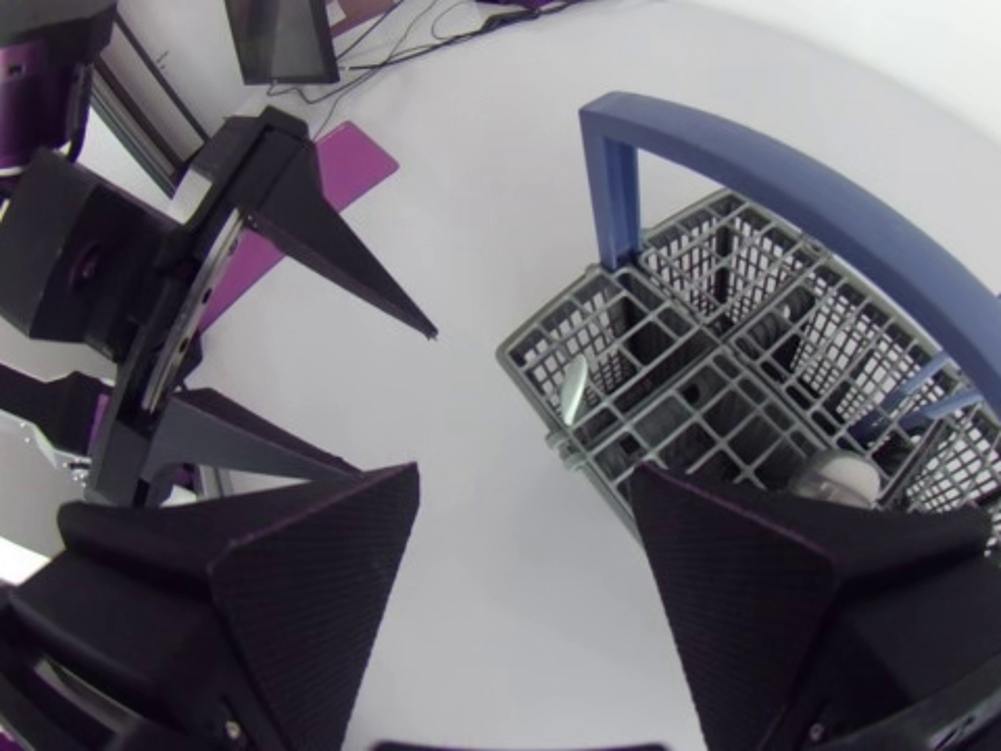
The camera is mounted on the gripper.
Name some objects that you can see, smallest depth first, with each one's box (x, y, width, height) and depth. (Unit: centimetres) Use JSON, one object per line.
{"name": "purple board", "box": [200, 121, 198, 211], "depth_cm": 57.1}
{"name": "black monitor", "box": [225, 0, 115, 86], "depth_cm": 69.5}

